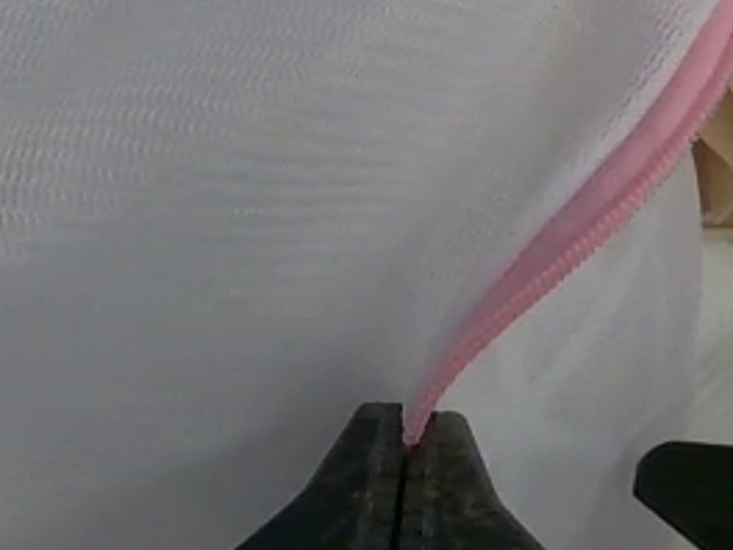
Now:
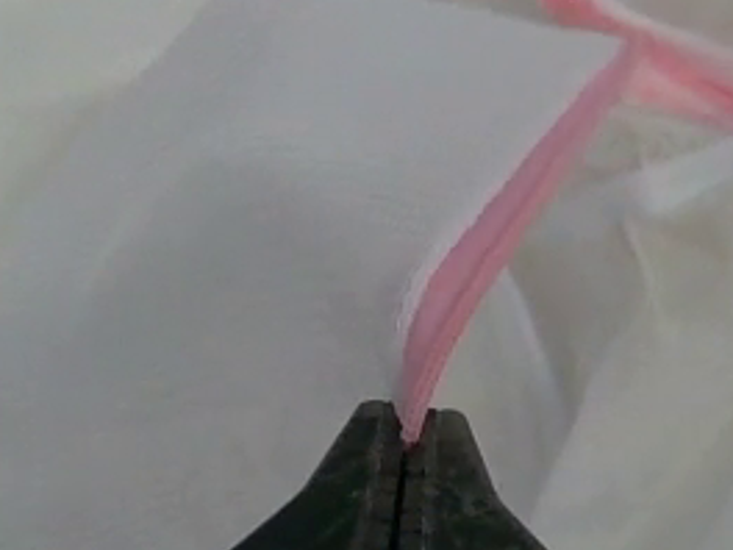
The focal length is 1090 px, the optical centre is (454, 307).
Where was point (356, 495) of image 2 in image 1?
on the gripper
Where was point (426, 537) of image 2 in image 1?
on the gripper
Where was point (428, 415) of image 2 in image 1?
on the gripper
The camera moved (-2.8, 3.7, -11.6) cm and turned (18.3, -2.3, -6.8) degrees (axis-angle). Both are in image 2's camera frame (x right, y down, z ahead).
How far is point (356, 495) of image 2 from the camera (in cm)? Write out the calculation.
Same point in image 1: it moves with the camera, so can't triangulate
Depth ~ 10.6 cm
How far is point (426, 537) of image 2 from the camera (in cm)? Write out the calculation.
Same point in image 1: it moves with the camera, so can't triangulate
Depth ~ 9.5 cm
